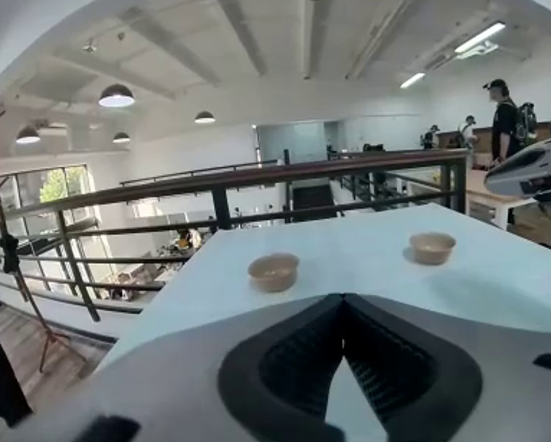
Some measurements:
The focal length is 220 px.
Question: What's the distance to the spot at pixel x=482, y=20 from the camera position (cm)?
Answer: 152.9 cm.

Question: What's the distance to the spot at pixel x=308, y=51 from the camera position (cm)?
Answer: 393.6 cm.

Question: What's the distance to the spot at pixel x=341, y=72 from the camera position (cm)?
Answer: 480.1 cm.

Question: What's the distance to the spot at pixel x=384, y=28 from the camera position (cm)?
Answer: 265.9 cm.

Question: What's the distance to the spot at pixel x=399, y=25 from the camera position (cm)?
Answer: 260.1 cm.

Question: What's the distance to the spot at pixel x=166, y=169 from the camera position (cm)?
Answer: 612.4 cm.

